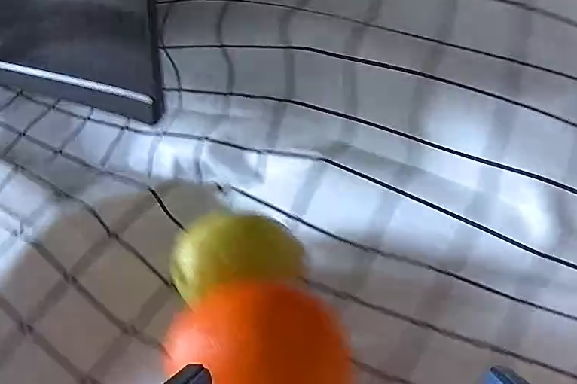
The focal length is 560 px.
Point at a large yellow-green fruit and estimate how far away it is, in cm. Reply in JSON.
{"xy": [224, 245], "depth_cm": 25.6}
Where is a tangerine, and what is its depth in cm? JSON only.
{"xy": [270, 344], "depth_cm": 20.9}
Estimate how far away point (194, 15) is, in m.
0.34
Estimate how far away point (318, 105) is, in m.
0.33
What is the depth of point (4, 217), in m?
0.28
